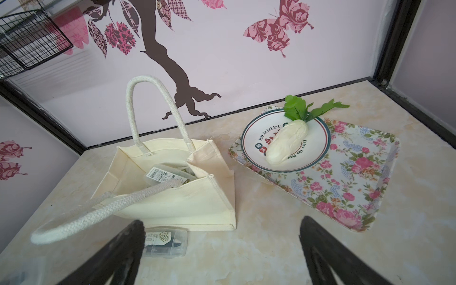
(1) width of the white radish?
Solution: ~5.6 centimeters.
(2) How far is the floral tray from where the picture was taken?
Solution: ~29.7 centimeters.
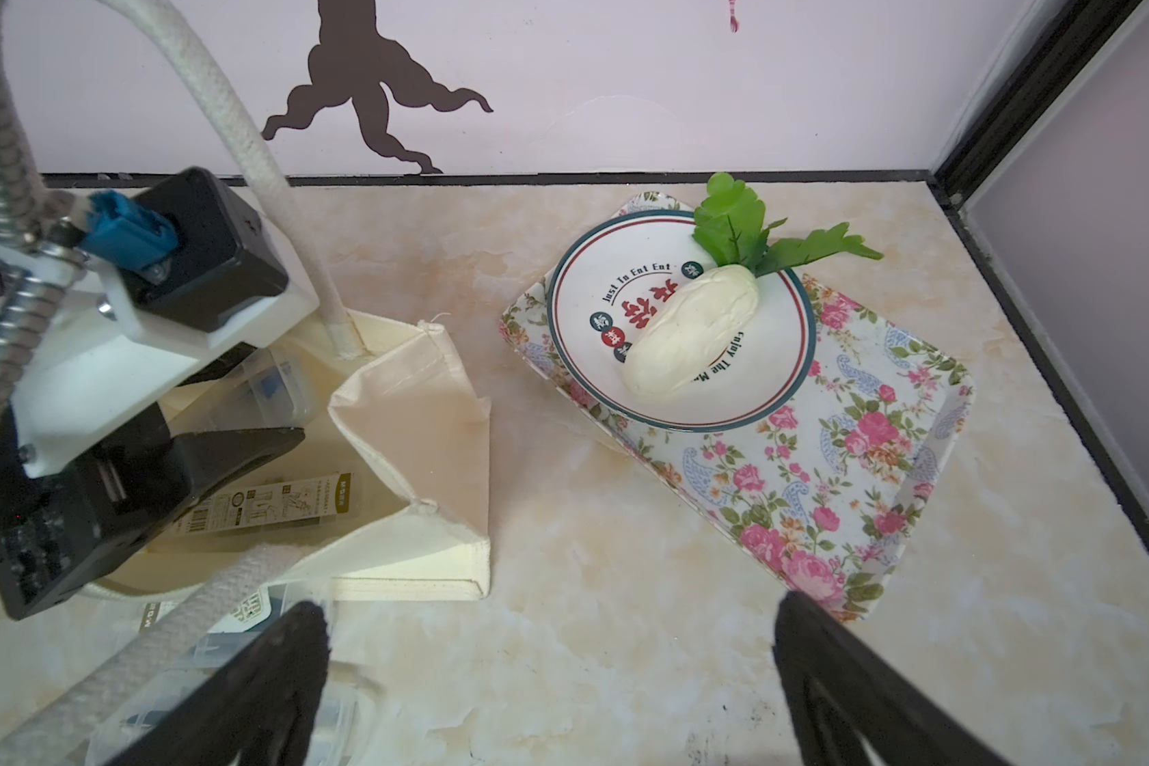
(3) How far is the plate from where the picture was taken?
Solution: ~39.5 centimeters.
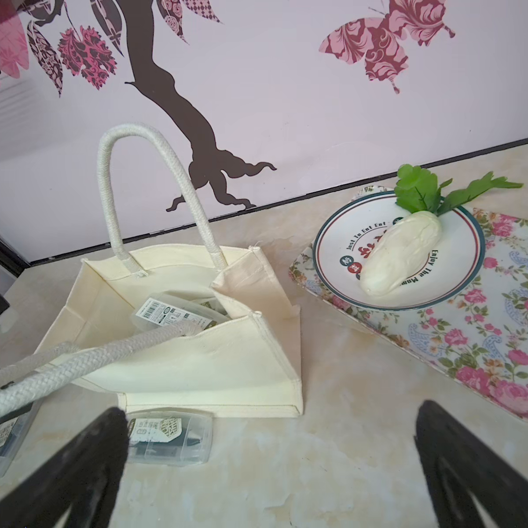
(4) How far is the white radish from where the picture was taken?
Solution: ~33.2 centimeters.
